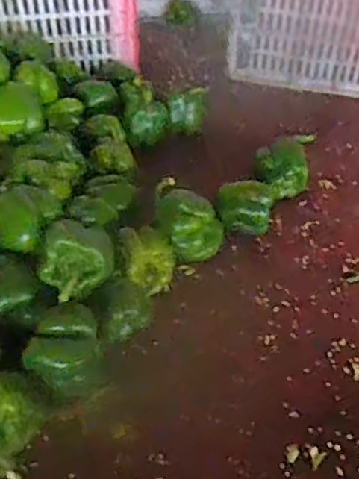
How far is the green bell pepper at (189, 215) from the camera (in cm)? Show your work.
Opposite edges: (161, 181), (213, 257)
Physical size ≈ 11.8 cm
Size in the image = √((213 - 161)² + (257 - 181)²) = 92 px
Focal length ≈ 590 px
Depth = focal length × physical size / size in the image = 590 × 11.8 / 92 = 75.7 cm
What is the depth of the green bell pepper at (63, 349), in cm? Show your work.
Opposite edges: (67, 302), (67, 397)
Physical size ≈ 9.4 cm
Size in the image = 397 - 302 = 95 px
Depth = focal length × physical size / size in the image = 590 × 9.4 / 95 = 58.4 cm
